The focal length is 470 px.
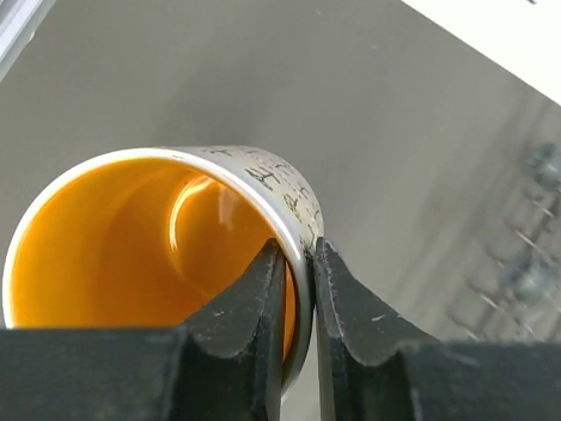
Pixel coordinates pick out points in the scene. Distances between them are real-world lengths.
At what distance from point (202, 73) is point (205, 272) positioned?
0.617 feet

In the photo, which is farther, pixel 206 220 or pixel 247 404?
pixel 206 220

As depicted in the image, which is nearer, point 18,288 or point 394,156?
point 18,288

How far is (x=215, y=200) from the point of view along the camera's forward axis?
194 millimetres

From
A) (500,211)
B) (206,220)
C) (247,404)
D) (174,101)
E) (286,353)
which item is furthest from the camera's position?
(500,211)

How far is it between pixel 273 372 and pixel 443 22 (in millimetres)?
346

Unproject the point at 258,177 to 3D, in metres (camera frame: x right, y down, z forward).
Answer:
(-0.006, -0.010, 0.140)

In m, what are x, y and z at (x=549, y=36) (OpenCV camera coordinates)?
(0.207, -0.133, 0.343)

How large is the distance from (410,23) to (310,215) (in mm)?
261

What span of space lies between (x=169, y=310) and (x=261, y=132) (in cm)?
18.3

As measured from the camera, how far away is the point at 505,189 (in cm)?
36.4

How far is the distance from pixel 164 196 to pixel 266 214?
7.7 cm

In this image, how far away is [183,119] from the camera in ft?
1.10

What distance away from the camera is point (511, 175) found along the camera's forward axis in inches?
14.36

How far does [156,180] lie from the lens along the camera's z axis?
0.574ft

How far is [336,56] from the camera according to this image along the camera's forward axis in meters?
0.35

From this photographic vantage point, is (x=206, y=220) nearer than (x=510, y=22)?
Yes

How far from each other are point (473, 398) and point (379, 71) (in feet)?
1.15

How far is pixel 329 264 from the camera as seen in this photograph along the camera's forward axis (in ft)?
0.39

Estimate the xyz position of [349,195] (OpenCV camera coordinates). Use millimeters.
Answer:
(52, -11, 348)

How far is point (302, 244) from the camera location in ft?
0.42

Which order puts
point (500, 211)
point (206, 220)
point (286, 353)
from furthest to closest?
point (500, 211), point (206, 220), point (286, 353)

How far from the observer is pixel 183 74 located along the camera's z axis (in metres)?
0.34
